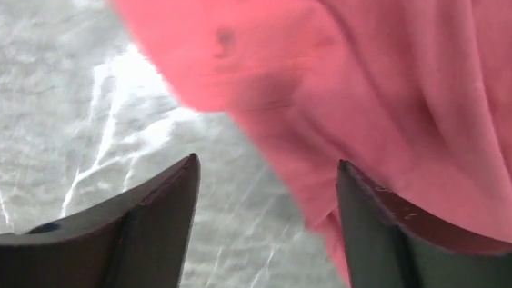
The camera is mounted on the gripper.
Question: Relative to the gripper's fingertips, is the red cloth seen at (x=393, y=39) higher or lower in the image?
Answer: Higher.

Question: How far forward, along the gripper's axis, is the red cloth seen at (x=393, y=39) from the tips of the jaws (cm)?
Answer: 6.1 cm.

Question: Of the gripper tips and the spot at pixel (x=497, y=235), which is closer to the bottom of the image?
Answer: The spot at pixel (x=497, y=235).

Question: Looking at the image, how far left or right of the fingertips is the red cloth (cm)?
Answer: 5.9 cm to the right.

